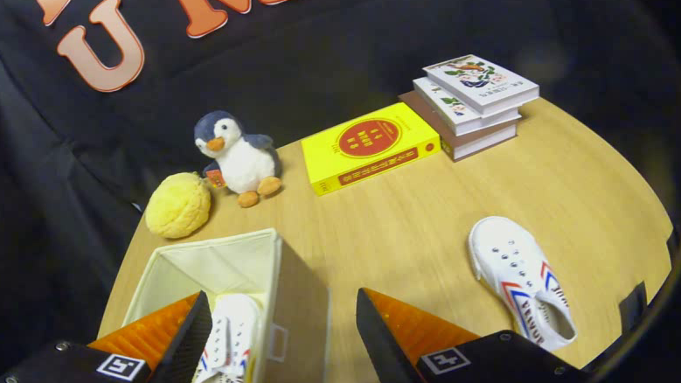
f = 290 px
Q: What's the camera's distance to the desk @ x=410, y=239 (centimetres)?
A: ~41.3cm
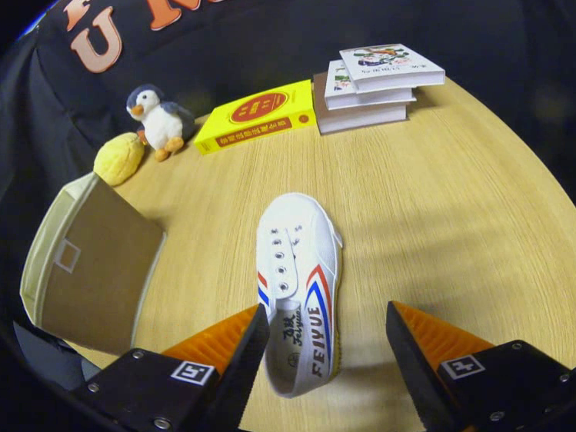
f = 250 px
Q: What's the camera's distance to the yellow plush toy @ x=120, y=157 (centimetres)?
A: ~55.0cm
